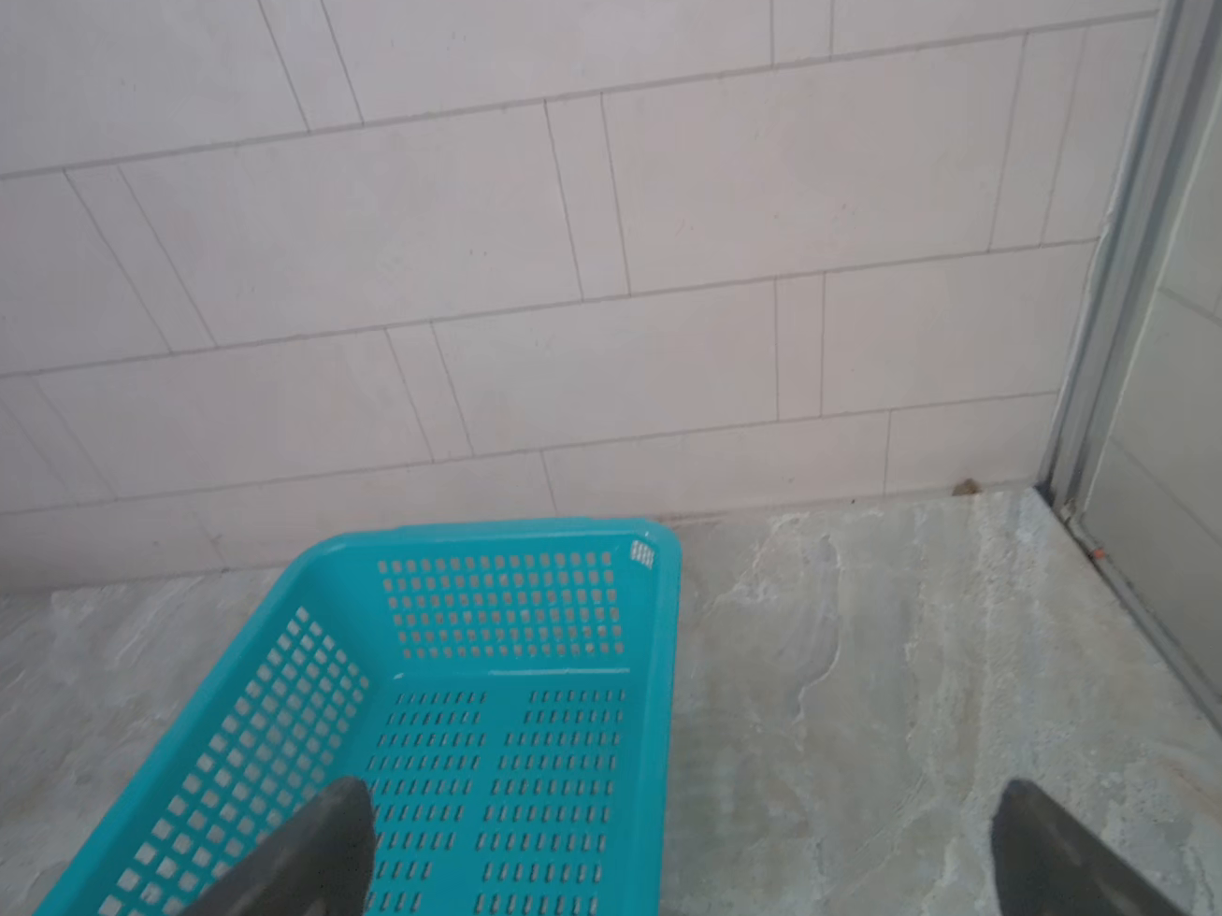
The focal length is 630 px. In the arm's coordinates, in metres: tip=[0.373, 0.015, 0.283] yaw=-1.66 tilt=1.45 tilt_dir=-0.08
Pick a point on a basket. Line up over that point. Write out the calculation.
Basket: at (452, 664)
Spot straight below the gripper: below the picture
Offset right in the picture: about -0.198 m
Offset up in the picture: about 0.244 m
Picture right, in the arm's axes = (cos(yaw), sin(yaw)) = (cos(-1.66), sin(-1.66)) = (-0.089, -0.996)
Picture up, in the arm's axes = (-sin(yaw), cos(yaw)) = (0.996, -0.089)
Move = offset right * picture right + offset up * picture up = -0.198 * (-0.089, -0.996) + 0.244 * (0.996, -0.089) = (0.261, 0.175) m
New position = tip + move = (0.373, 0.015) + (0.261, 0.175) = (0.634, 0.190) m
Length of the move = sqrt(0.261^2 + 0.175^2) = 0.314 m
Lined up before the move (within 0.02 m)? 0.314 >= 0.02, so no
